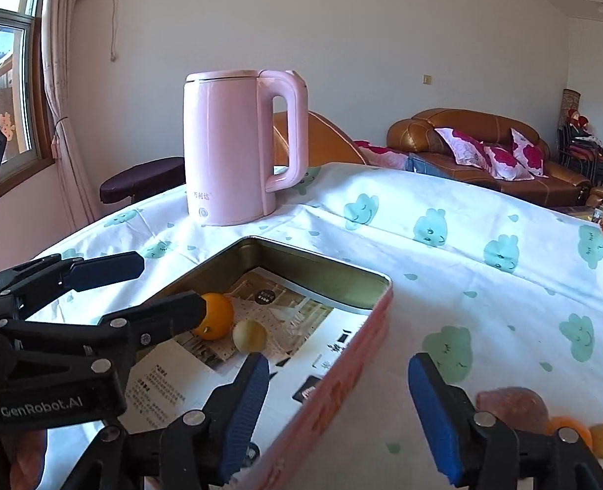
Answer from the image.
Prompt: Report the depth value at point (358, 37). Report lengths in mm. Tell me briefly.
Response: Point (358, 37) sits 1965 mm from the camera.

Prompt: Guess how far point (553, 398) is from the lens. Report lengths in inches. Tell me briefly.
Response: Looking through the camera, point (553, 398) is about 5.5 in away.

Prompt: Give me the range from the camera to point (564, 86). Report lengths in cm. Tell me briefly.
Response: Point (564, 86) is at a depth of 250.0 cm.

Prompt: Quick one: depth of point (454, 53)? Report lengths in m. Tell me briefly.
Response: The camera sees point (454, 53) at a depth of 2.162 m.

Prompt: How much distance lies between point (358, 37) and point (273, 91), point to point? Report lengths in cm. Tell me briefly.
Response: The straight-line distance between point (358, 37) and point (273, 91) is 221.4 cm.

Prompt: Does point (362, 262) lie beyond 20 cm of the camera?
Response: yes

